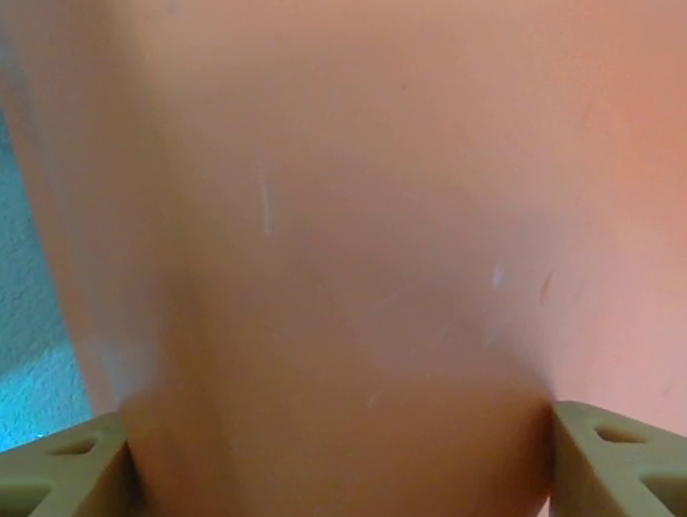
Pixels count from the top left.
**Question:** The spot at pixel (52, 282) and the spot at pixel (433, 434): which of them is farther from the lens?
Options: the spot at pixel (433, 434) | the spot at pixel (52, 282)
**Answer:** the spot at pixel (52, 282)

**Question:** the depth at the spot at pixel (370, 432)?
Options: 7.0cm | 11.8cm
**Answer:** 7.0cm

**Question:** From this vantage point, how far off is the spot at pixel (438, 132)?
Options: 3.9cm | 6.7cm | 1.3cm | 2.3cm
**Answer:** 6.7cm

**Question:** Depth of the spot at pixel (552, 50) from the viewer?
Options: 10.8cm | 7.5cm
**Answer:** 7.5cm

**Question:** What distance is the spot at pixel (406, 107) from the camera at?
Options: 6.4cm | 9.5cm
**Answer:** 6.4cm

